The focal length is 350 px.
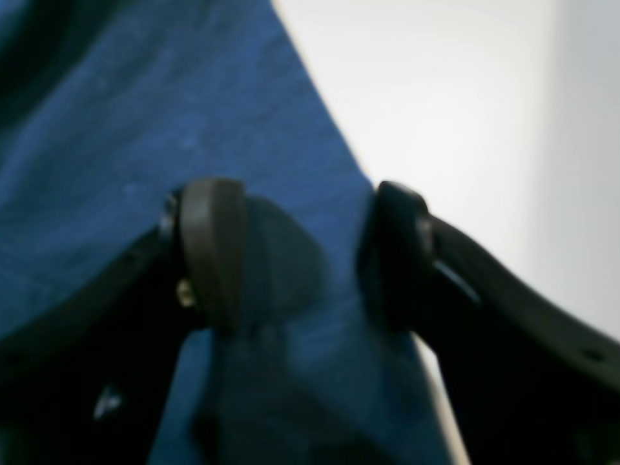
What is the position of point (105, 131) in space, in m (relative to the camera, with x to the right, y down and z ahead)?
(-0.067, -0.033, 0.116)

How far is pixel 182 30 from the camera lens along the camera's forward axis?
116 millimetres

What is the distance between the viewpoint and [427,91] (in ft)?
0.396

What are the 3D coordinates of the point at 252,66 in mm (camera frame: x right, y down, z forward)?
(-18, -53, 113)

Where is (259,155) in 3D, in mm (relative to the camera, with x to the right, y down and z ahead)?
(-16, -24, 111)

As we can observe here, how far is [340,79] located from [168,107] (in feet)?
0.192

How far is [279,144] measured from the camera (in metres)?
0.110

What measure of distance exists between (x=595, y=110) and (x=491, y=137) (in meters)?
0.037

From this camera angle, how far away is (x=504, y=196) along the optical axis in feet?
0.379

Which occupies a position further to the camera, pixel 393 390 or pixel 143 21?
pixel 143 21

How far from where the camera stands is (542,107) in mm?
119

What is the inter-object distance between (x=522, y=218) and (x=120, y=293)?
0.116 meters

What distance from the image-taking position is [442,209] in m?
0.115

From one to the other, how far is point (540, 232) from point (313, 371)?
0.084 metres

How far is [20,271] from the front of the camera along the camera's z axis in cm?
11.2

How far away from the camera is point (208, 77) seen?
115 millimetres

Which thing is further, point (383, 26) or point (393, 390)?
point (383, 26)

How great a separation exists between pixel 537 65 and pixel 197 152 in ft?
0.390

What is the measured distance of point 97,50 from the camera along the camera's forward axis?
11.7 centimetres

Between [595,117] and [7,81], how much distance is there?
0.198 meters
